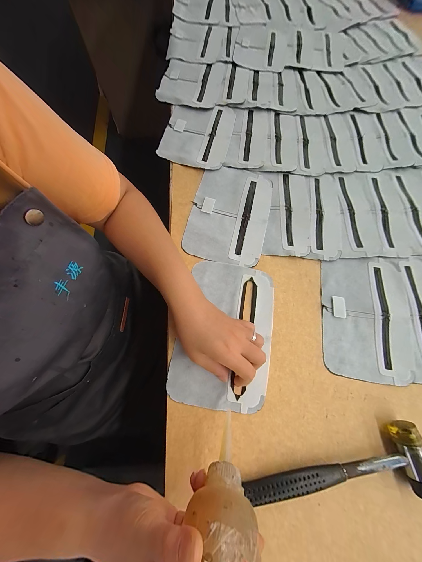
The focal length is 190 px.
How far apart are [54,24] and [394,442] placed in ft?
5.324

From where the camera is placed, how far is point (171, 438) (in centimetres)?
23.4

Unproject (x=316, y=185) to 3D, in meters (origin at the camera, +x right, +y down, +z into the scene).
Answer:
(0.203, -0.184, 0.373)

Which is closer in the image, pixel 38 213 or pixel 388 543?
pixel 38 213

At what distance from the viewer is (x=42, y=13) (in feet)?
2.560

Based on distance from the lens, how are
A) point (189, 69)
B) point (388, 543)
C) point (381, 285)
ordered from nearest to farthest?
point (388, 543) < point (381, 285) < point (189, 69)

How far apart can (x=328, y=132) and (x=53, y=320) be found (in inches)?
22.91

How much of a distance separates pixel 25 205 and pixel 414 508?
51.8 centimetres

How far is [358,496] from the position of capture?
0.230 meters

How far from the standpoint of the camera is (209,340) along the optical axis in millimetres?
218

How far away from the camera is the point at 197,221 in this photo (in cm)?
33.0

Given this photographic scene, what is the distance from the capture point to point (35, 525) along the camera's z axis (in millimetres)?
175

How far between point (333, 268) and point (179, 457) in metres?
0.341

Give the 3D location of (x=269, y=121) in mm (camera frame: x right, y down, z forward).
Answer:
(122, -335, 409)

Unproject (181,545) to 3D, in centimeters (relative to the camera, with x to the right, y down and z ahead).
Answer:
(-1.9, 16.9, 12.4)

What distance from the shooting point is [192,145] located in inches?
14.96

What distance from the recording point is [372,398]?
0.867 feet

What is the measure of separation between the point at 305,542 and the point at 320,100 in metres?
0.755

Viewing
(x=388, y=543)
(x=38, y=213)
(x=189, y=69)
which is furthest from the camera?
(x=189, y=69)

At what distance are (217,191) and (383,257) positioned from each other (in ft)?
1.001

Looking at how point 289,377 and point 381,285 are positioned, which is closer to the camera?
point 289,377

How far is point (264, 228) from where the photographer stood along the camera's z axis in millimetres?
331

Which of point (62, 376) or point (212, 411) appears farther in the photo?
point (62, 376)
